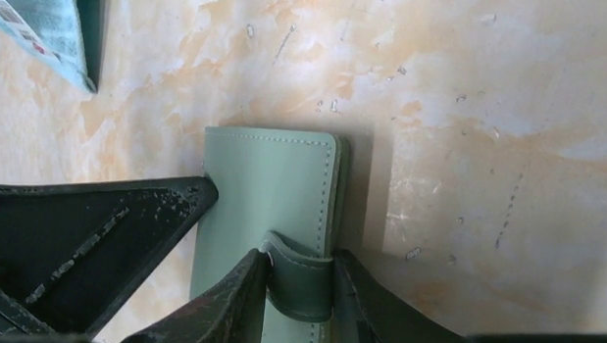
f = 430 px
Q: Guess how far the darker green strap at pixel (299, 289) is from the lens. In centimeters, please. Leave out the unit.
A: 13.9
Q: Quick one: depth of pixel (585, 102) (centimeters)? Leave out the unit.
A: 10.2
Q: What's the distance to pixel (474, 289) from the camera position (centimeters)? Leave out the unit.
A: 12.0
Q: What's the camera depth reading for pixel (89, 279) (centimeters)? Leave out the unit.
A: 15.5
